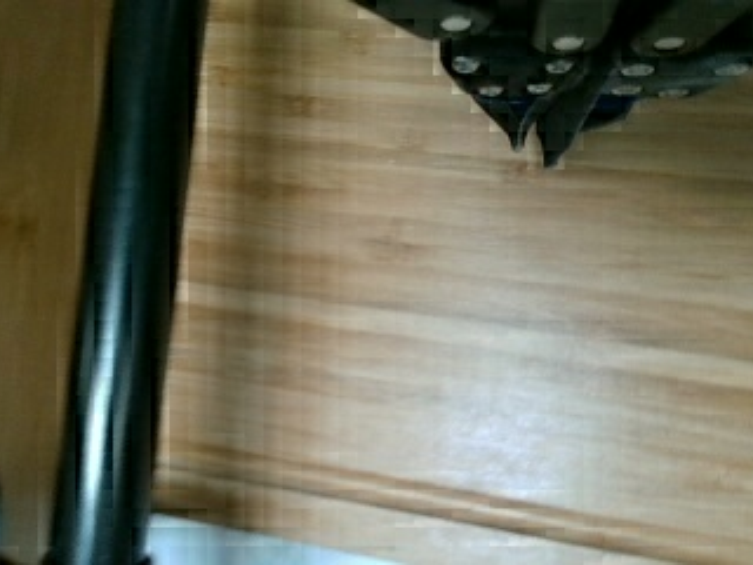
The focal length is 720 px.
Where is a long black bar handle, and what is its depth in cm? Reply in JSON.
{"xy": [158, 27], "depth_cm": 17.1}
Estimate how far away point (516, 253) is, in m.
0.221
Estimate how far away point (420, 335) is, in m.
0.226
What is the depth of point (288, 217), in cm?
23.7
